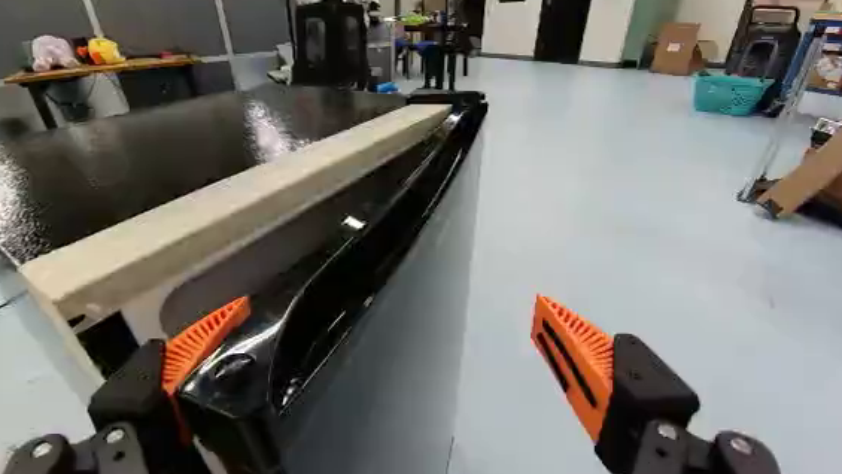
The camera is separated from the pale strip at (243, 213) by 22.5 cm.
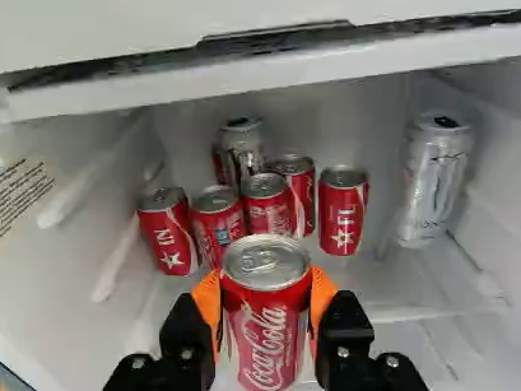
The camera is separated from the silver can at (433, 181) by 32.1 cm.
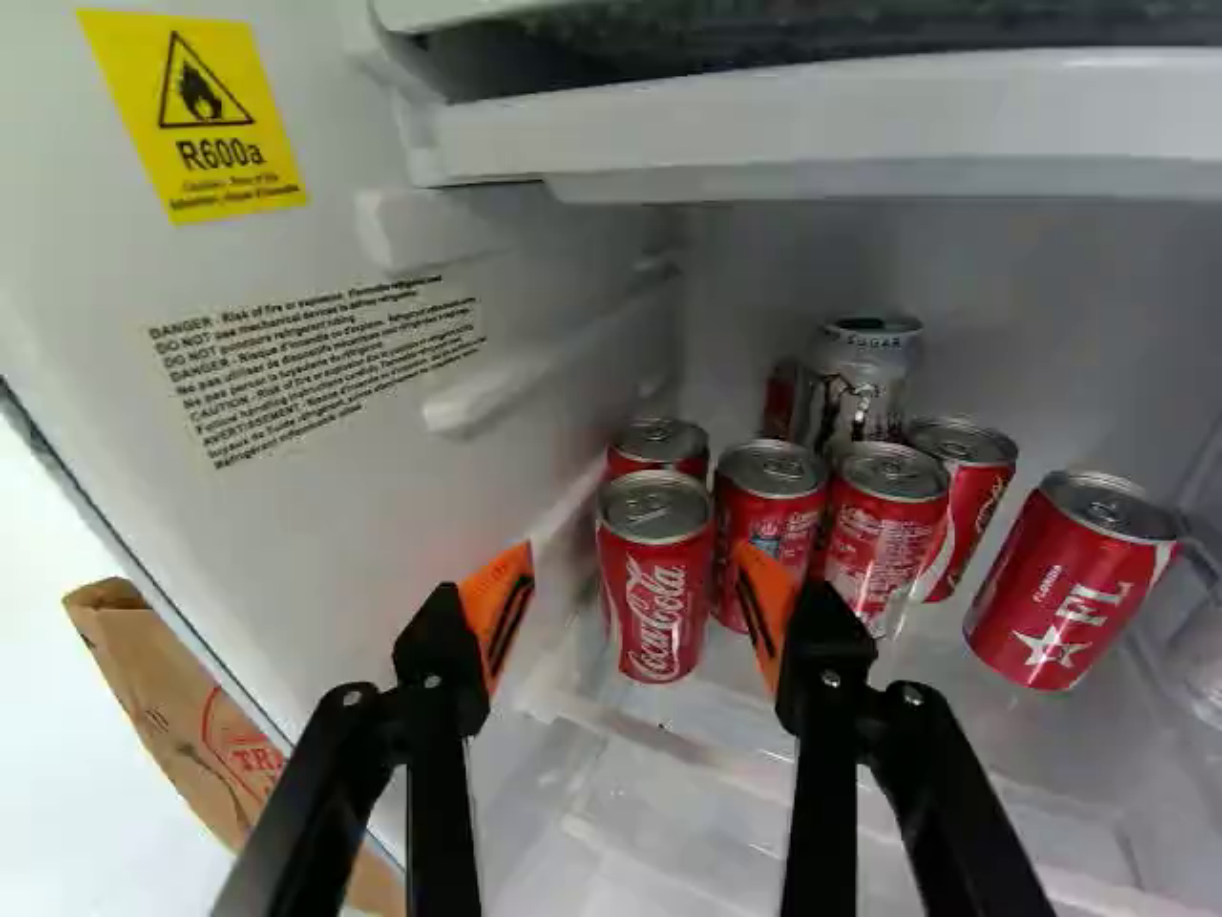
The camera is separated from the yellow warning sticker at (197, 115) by 8.3 cm.
